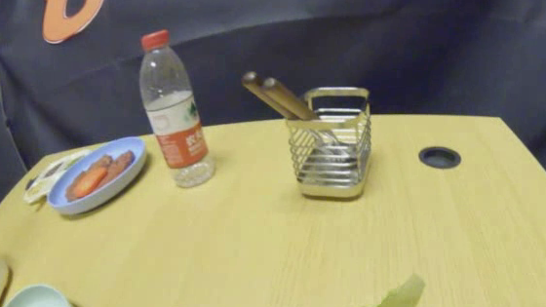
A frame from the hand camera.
**In this image, which is closer: the counter at (483, 262) or the point at (140, 170)?**
That would be the counter at (483, 262).

**Please tell me the depth of the point at (475, 13) as seen from the camera.**
Close to 48.8 cm.

**So how far away from us is the point at (274, 294) in this picture?**
23.8 cm.

**What is the distance between the camera and the point at (381, 291)?**
I'd say 21.7 cm.

**Estimate how far from the lens the point at (223, 207) is.**
That's 37.6 cm.

**Which is the far one, the point at (111, 277) or the point at (234, 80)?**
The point at (234, 80) is deeper.

**Please give distance of the point at (140, 170) from the counter at (483, 262).**
It's about 53.3 cm.

**If you measured straight from the point at (475, 13) to the point at (111, 277) with a ruler, what would you get?**
Close to 77.5 cm.

